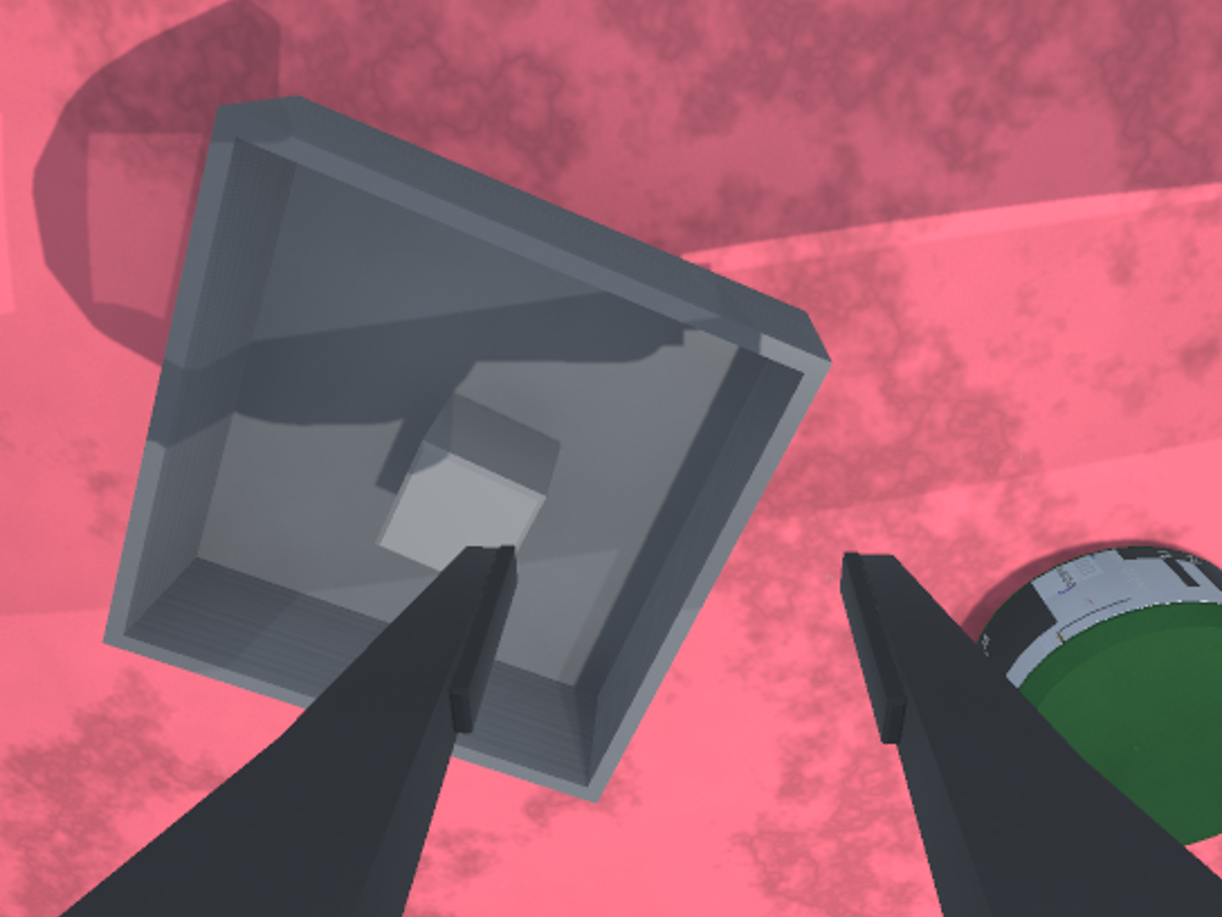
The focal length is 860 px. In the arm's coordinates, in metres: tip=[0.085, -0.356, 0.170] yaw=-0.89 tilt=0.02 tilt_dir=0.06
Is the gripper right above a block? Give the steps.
Block: pixel (468, 486)
Spot straight below the gripper: (675, 327)
Gap right in the picture ≈ -0.049 m
Gap up in the picture ≈ -0.030 m
Picture right, in the arm's axes = (cos(yaw), sin(yaw)) = (cos(-0.89), sin(-0.89)) = (0.629, -0.777)
Picture up, in the arm's axes = (-sin(yaw), cos(yaw)) = (0.777, 0.629)
Move = gap right * picture right + gap up * picture up = -0.049 * (0.629, -0.777) + (-0.030) * (0.777, 0.629) = (-0.054, 0.019) m
Target = tip + move = (0.085, -0.356) + (-0.054, 0.019) = (0.031, -0.337) m
Length of the move = sqrt((-0.054)^2 + 0.019^2) = 0.057 m
Lined up (within 0.02 m)? 0.057 >= 0.02, so no
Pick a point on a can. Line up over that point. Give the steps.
Can: pixel (1164, 682)
Spot straight below the gripper: (675, 327)
Gap right in the picture ≈ 0.126 m
Gap up in the picture ≈ -0.084 m
Picture right, in the arm's axes = (cos(yaw), sin(yaw)) = (cos(-0.89), sin(-0.89)) = (0.629, -0.777)
Picture up, in the arm's axes = (-sin(yaw), cos(yaw)) = (0.777, 0.629)
Move = gap right * picture right + gap up * picture up = 0.126 * (0.629, -0.777) + (-0.084) * (0.777, 0.629) = (0.014, -0.151) m
Target = tip + move = (0.085, -0.356) + (0.014, -0.151) = (0.099, -0.507) m
Length of the move = sqrt(0.014^2 + (-0.151)^2) = 0.152 m
Lined up already (within 0.02 m)? 0.152 >= 0.02, so no
